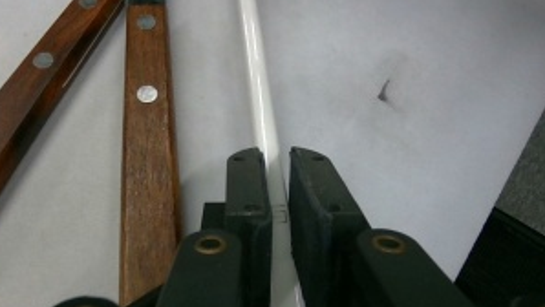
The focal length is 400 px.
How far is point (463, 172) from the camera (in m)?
0.122
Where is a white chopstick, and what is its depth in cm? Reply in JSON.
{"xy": [258, 106], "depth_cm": 12.4}
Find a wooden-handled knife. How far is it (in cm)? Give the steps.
Position in the image: (145, 154)
Opposite edges: (123, 119), (172, 120)
Size in the image = sqrt((172 - 123)^2 + (120 - 119)^2) = 49 px
Actual size: about 1.4 cm
Depth = focal length * actual size / size in the image = 400 * 1.4 / 49 = 11.4 cm
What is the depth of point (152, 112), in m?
0.113
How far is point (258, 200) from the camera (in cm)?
7.8
